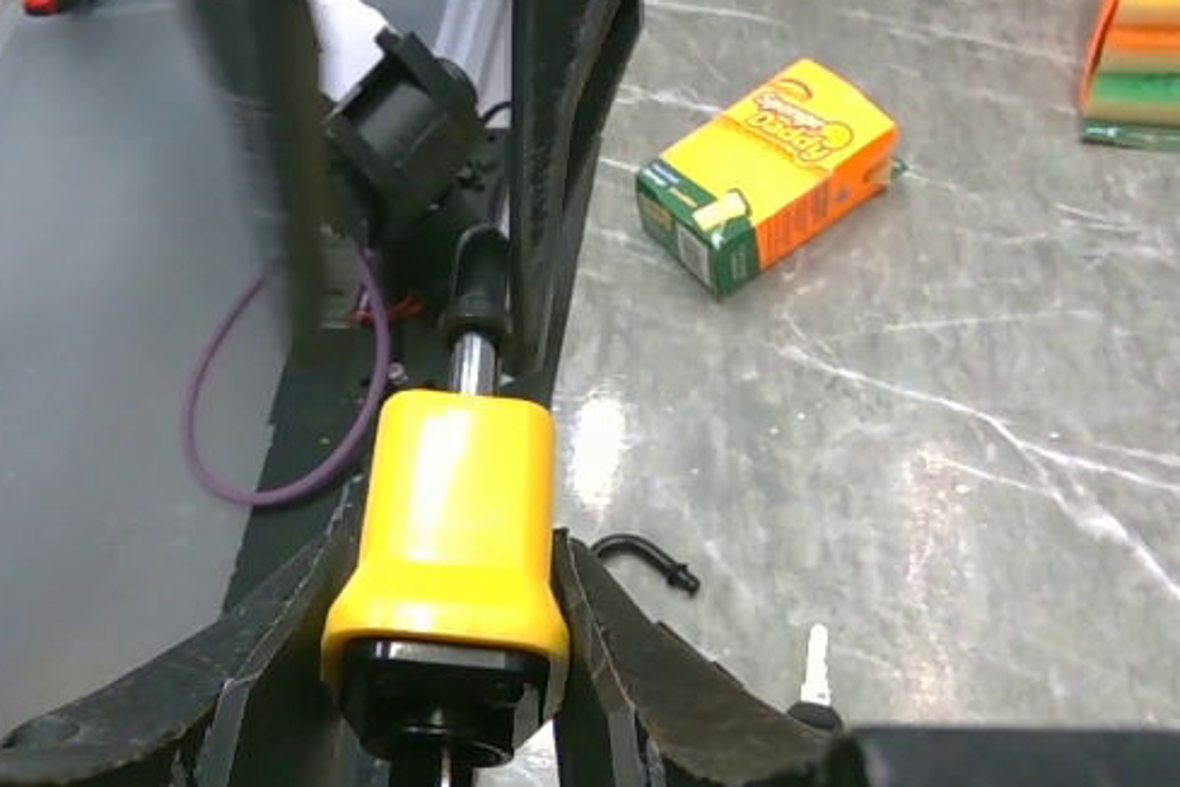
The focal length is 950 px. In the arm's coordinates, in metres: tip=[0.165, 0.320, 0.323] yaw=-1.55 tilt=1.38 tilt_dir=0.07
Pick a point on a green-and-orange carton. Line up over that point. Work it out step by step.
Green-and-orange carton: at (763, 177)
Going straight down, the gripper lands at: (449, 561)
Error right in the image ≈ 0.085 m
Error up in the image ≈ 0.301 m
Image right, in the arm's axes = (cos(yaw), sin(yaw)) = (cos(-1.55), sin(-1.55)) = (0.021, -1.000)
Image up, in the arm's axes = (-sin(yaw), cos(yaw)) = (1.000, 0.021)
Move = error right × image right + error up × image up = 0.085 × (0.021, -1.000) + 0.301 × (1.000, 0.021) = (0.303, -0.079) m
Goal = tip + move = (0.165, 0.320) + (0.303, -0.079) = (0.468, 0.241) m
Distance to move = √(0.303² + (-0.079)²) = 0.313 m
Already lined up (within 0.02 m)? 0.313 ≥ 0.02, so no
